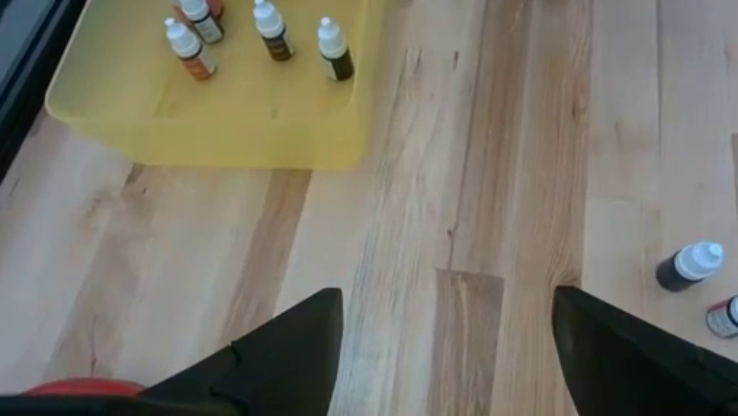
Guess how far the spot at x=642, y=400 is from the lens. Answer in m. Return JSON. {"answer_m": 0.07}
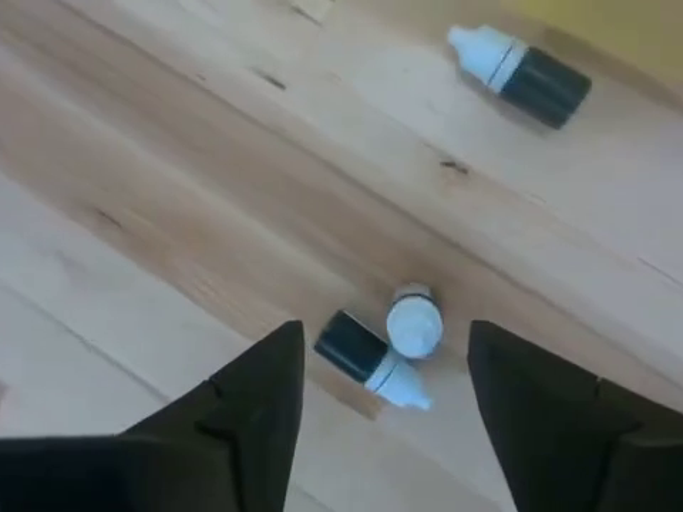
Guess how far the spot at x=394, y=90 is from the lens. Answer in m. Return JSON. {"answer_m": 0.17}
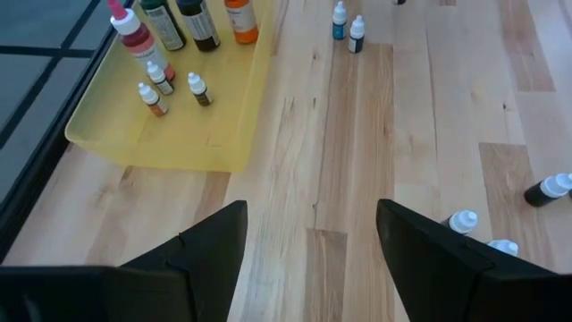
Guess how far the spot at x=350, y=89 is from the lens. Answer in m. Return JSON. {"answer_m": 0.36}
